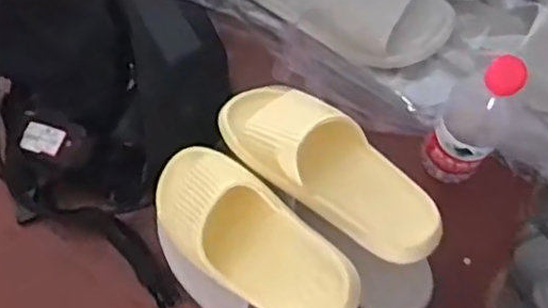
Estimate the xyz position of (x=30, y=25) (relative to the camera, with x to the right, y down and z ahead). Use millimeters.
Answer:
(-258, -138, 690)

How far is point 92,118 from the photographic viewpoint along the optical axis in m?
0.71

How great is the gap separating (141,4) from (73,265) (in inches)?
11.69

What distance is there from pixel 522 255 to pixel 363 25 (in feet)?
3.15

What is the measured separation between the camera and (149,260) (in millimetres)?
709

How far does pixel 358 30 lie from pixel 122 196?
12.75 inches

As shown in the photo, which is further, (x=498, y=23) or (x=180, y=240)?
(x=498, y=23)

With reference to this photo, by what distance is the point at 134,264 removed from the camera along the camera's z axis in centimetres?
71.1

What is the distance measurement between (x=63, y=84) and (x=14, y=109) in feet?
0.33

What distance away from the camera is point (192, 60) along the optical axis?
74.2cm

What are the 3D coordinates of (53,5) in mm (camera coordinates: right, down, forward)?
(-232, -157, 686)

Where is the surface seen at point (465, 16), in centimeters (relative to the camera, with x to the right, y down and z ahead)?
(23.2, -16.8, 78.4)

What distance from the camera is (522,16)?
2.425ft

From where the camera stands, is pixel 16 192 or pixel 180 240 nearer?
pixel 180 240

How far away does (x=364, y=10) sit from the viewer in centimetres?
74.4

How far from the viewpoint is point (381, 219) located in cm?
62.1

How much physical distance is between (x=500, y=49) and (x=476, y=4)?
0.08 m

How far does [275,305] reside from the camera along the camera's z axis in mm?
600

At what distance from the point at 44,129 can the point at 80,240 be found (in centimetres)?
12.7

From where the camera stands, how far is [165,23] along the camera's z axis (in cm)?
74.2
